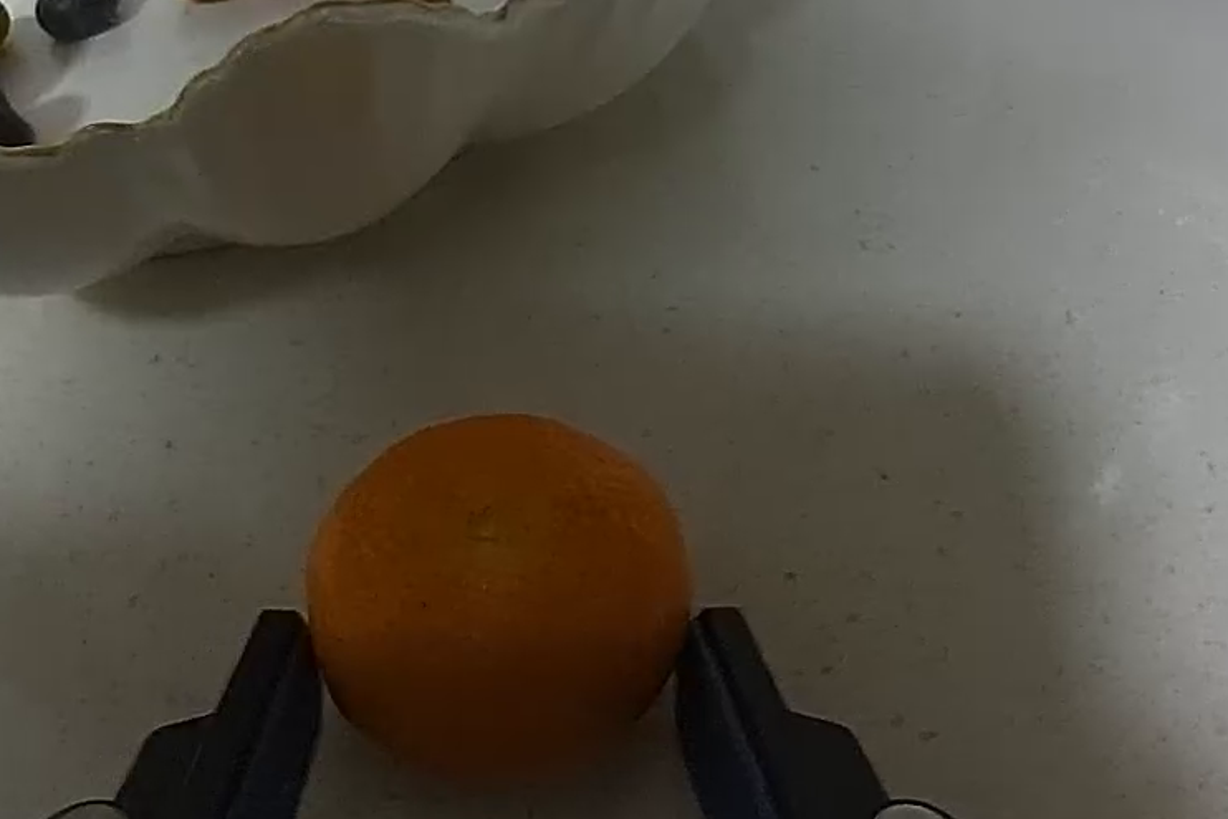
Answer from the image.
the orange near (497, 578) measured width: 4.3 cm
